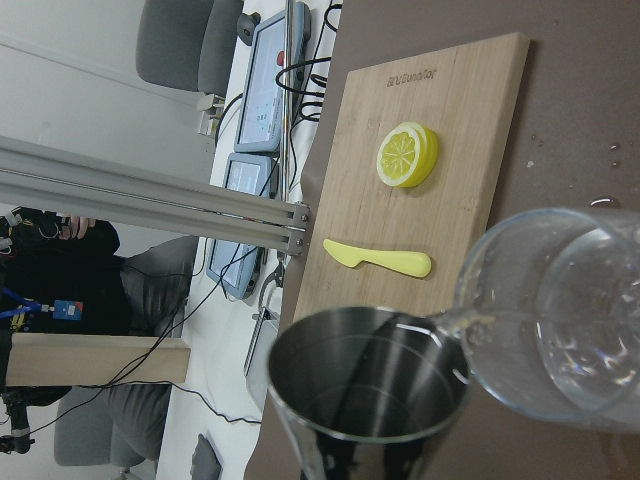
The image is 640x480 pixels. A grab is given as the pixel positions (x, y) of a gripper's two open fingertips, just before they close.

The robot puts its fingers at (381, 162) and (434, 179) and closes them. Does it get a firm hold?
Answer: Yes

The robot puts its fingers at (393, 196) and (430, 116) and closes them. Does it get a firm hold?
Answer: Yes

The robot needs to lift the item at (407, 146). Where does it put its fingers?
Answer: [[395, 198], [427, 115]]

